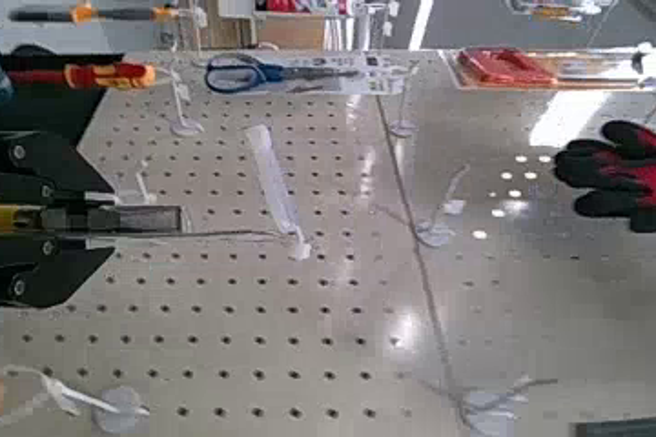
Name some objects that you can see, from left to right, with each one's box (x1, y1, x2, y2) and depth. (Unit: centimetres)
- metal pegboard hook: [168, 67, 204, 137]; 51.9 cm
- blue-handled scissors: [204, 53, 359, 95]; 44.8 cm
- metal pegboard hook: [388, 60, 419, 138]; 51.7 cm
- metal pegboard hook: [415, 164, 470, 248]; 40.6 cm
- metal pegboard hook: [415, 375, 558, 437]; 29.9 cm
- red tool in package: [457, 47, 556, 86]; 44.9 cm

